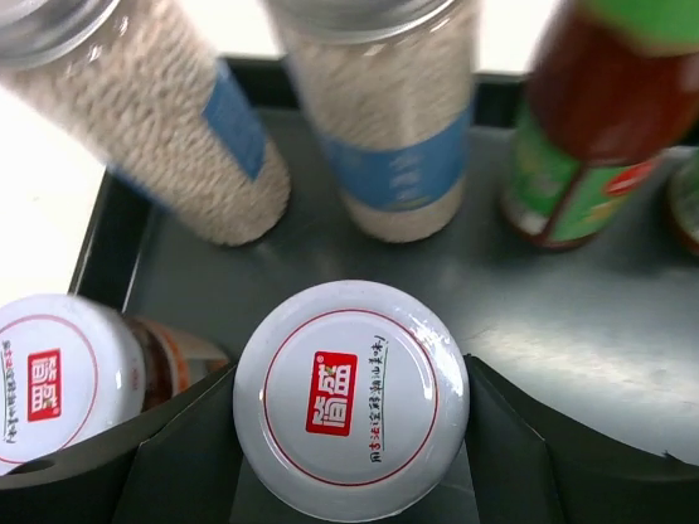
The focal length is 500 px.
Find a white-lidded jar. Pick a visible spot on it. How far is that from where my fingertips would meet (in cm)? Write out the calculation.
Where the fingertips would meet: pixel (354, 371), depth ~ 14.9 cm
White-lidded jar: pixel (350, 403), depth ~ 12.1 cm
Ahead = object depth - fingertip depth = 12.1 - 14.9 = -2.8 cm
Right of the fingertips ~ 0.0 cm
Down from the fingertips ~ 0.4 cm
Distance = sqrt(ahead**2 + right**2 + down**2) = sqrt((-2.8)**2 + 0.0**2 + 0.4**2) = 2.8 cm
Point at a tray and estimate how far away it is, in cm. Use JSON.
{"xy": [636, 336], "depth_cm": 22.0}
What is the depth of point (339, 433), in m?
0.120
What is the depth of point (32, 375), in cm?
14.8
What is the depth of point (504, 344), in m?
0.227
